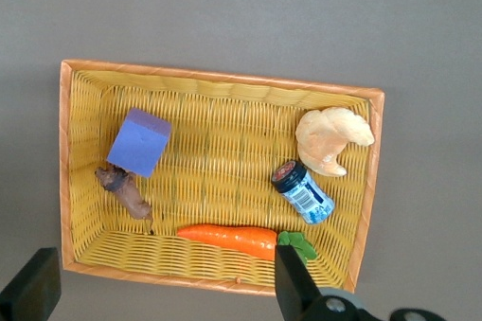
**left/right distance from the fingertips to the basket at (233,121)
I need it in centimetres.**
Right: 7.0 centimeters

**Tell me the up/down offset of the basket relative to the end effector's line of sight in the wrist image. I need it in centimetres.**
Up: 1.5 centimeters

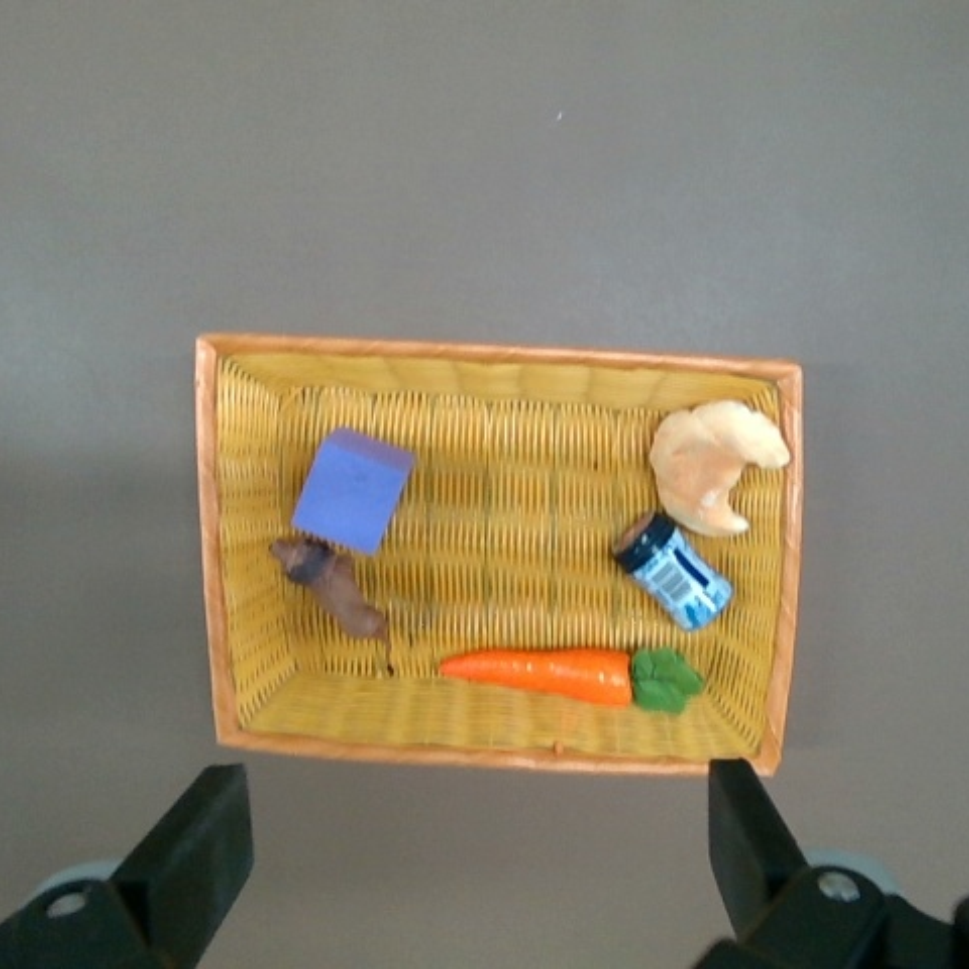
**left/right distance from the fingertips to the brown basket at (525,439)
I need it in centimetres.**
Right: 0.9 centimeters

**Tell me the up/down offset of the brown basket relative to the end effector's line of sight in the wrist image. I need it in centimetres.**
Up: 4.8 centimeters

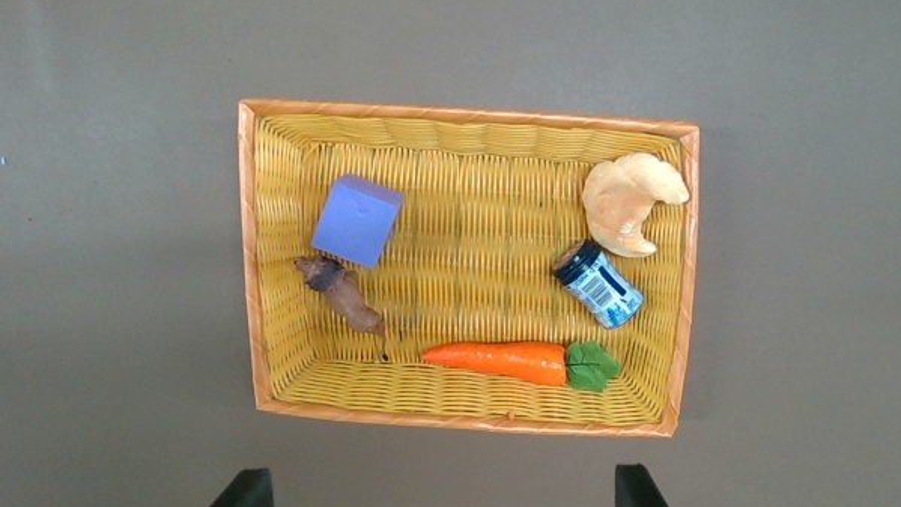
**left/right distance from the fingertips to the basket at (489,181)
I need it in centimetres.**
Right: 1.9 centimeters

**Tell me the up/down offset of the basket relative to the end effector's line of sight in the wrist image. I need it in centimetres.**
Up: 9.1 centimeters

